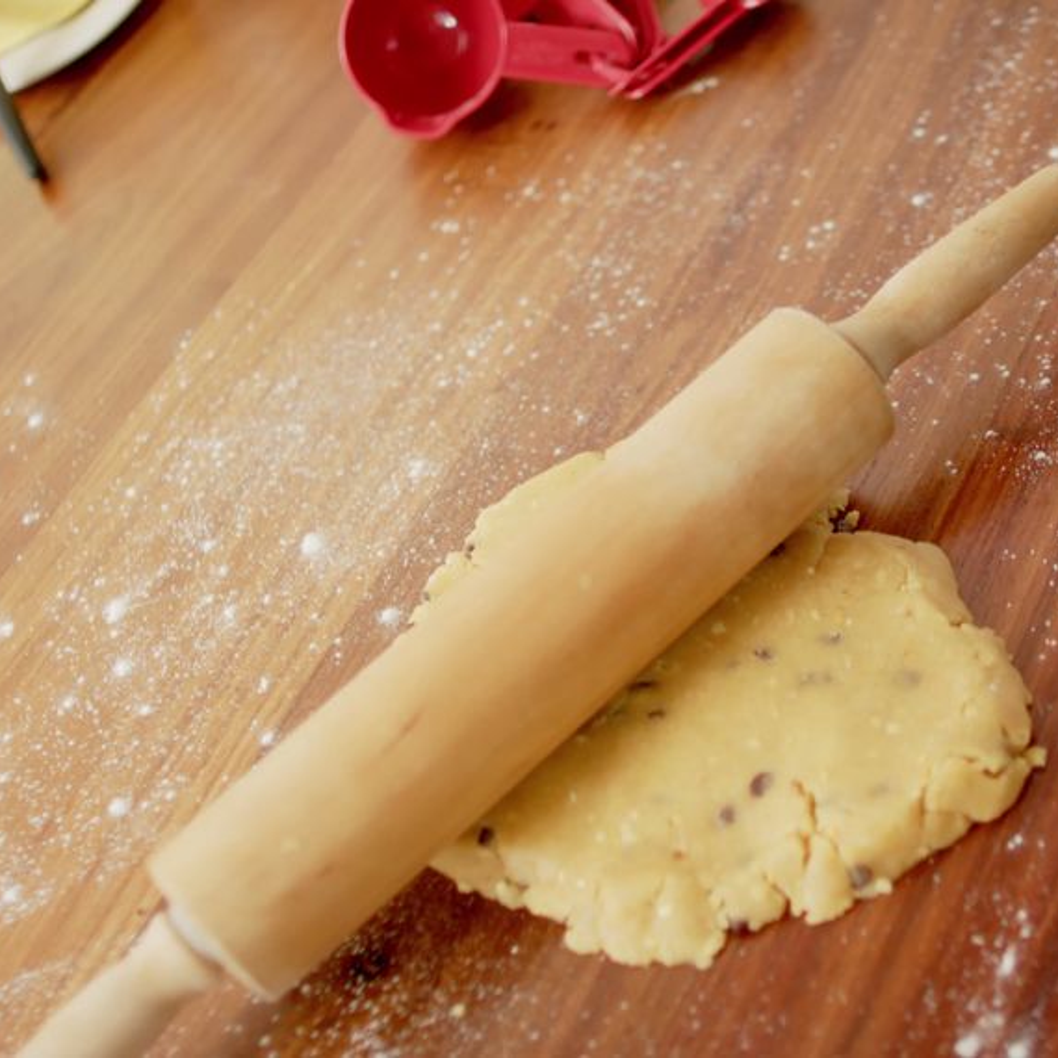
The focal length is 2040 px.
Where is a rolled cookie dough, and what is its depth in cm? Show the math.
Position in the image: (760, 748)
Endpoints: (446, 875), (1006, 652)
Size in pixels = √((1006 - 446)² + (875 - 652)²) = 603 px
Physical size ≈ 18.8 cm
Distance from the camera = focal length × physical size / size in pixels = 2040 × 18.8 / 603 = 63.6 cm
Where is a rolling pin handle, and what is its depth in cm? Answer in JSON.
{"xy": [962, 270], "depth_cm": 67.5}
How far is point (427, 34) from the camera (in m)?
0.885
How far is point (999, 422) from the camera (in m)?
0.718
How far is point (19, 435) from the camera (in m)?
0.818
